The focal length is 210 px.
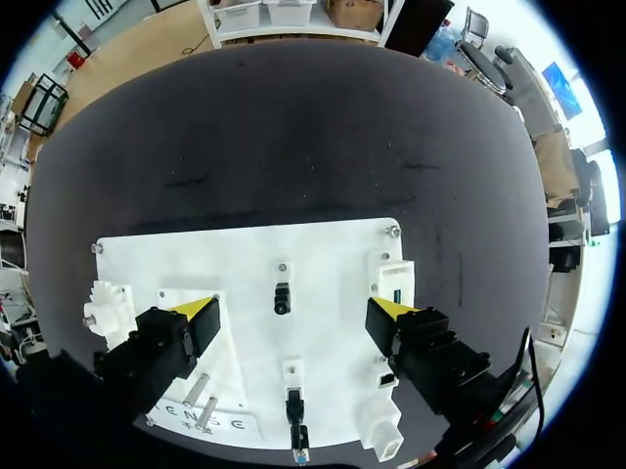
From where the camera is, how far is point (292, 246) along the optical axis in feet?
0.479

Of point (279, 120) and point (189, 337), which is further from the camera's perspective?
point (279, 120)

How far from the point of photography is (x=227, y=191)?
0.506 feet

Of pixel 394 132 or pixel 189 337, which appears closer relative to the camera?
pixel 189 337

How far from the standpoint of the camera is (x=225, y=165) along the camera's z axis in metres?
0.155

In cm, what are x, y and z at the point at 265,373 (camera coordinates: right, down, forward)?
(-2.9, 11.9, 13.7)

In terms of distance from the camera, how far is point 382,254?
0.483ft

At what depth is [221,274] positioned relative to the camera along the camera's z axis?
0.142 meters

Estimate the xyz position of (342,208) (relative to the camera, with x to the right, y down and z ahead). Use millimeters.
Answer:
(32, -15, 158)

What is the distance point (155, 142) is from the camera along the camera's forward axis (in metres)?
0.153

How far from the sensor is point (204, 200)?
15.3 cm

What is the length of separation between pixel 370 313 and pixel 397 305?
1.8cm

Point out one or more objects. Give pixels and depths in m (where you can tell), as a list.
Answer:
- sockets (394, 284): 0.127 m
- USB connector (282, 298)

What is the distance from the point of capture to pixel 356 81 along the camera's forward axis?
0.169 metres

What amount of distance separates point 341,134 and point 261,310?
0.156 meters

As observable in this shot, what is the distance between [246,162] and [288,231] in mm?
65

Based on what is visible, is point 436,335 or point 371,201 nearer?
point 436,335

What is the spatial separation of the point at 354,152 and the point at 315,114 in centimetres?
4.9
